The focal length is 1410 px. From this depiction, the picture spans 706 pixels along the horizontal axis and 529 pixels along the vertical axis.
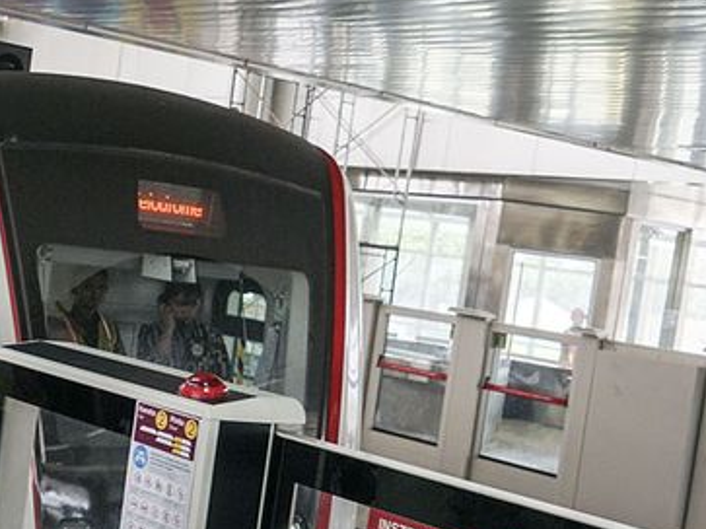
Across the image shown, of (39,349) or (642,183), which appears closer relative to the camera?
(39,349)

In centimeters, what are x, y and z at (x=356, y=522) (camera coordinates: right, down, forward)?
(1, 57, 314)

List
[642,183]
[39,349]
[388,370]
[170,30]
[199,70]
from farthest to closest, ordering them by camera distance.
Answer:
[199,70], [642,183], [388,370], [170,30], [39,349]

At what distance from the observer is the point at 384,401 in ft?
46.8

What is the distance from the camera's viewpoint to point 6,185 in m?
4.98

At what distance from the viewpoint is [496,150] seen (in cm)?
2132

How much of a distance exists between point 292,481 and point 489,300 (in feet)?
62.8

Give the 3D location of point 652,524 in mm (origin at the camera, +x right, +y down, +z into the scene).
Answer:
(2363, 2088, 11726)

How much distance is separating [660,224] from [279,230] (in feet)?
54.4

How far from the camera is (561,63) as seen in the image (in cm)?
1072

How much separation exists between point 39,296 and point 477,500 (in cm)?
255

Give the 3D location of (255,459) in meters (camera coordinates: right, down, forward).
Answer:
(-0.22, 0.44, 3.20)

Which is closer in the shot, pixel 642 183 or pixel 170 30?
pixel 170 30

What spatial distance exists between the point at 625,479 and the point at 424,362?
11.4 feet

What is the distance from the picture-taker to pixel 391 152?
73.8ft

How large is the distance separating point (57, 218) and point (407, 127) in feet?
55.9

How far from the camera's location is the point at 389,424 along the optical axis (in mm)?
14006

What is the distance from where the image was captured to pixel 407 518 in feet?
9.52

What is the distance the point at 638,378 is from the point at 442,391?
252cm

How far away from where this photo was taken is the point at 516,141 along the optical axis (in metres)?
21.2

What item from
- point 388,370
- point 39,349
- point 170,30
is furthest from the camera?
point 388,370

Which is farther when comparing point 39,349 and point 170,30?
point 170,30

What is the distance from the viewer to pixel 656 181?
20562 millimetres
